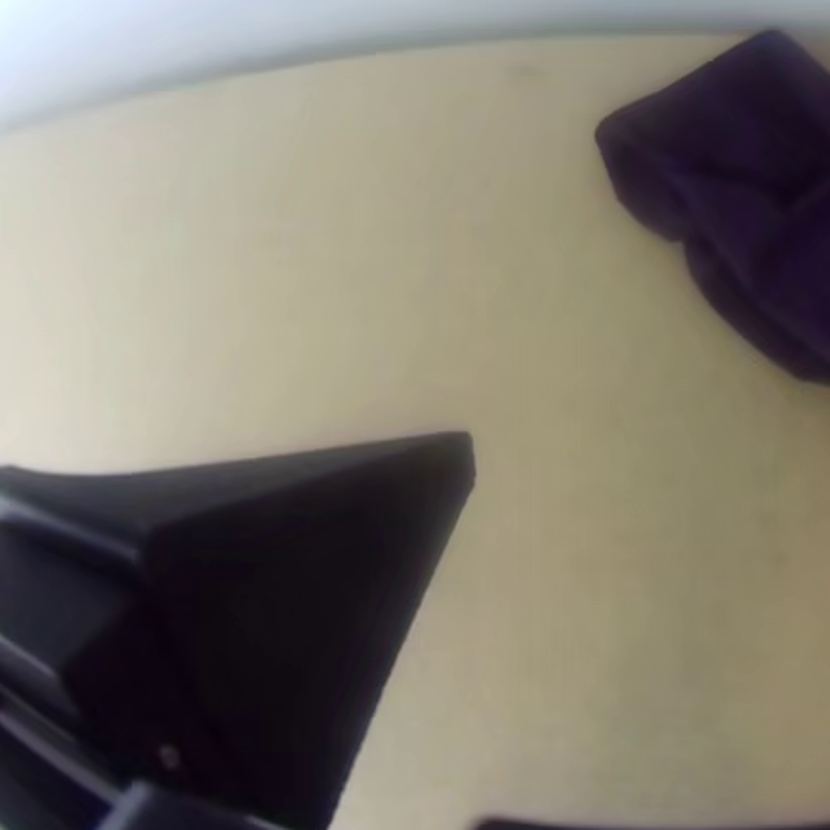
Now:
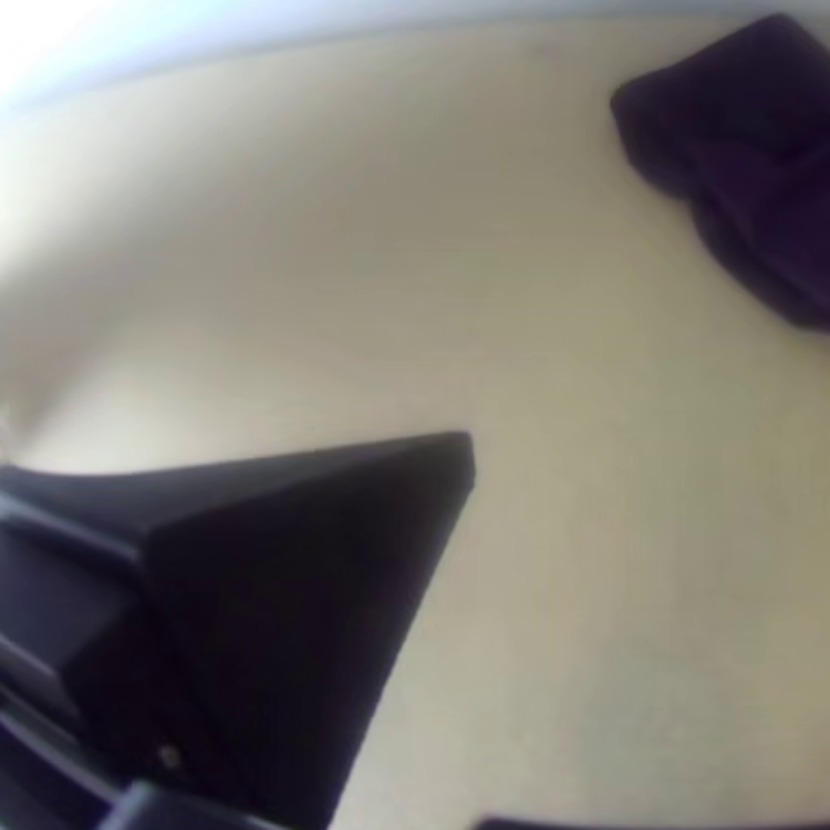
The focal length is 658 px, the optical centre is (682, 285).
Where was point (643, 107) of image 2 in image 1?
[632, 141]
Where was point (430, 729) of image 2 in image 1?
[438, 795]
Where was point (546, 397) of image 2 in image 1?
[539, 459]
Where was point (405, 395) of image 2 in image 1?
hidden
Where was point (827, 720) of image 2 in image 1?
out of view
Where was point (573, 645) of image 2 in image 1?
[577, 712]
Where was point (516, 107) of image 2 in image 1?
[496, 139]
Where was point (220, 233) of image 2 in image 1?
[192, 280]
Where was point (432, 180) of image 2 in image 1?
[410, 221]
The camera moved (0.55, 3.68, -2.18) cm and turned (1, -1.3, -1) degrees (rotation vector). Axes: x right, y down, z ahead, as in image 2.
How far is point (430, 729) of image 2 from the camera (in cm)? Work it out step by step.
Same point in image 1: (438, 795)
Lens distortion: too large to triangulate
Depth by eye ≈ 27.4 cm
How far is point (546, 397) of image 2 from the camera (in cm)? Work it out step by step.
Same point in image 1: (539, 459)
Lens distortion: too large to triangulate
Depth by eye ≈ 37.5 cm
